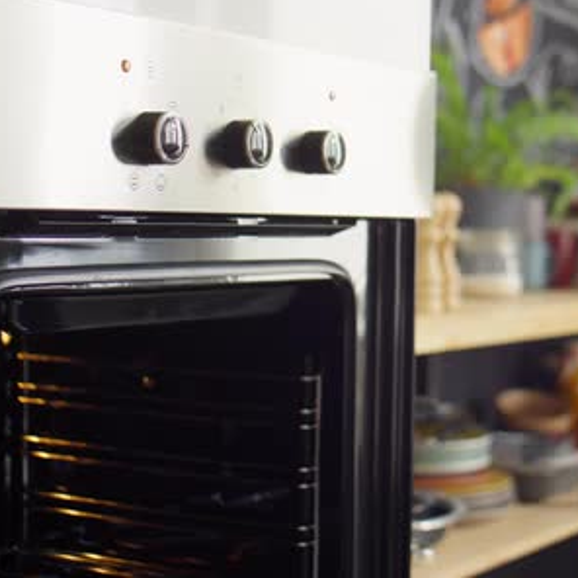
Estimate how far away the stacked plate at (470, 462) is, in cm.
177.4
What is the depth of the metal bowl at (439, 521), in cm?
158.6
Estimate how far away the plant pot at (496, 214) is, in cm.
196.5
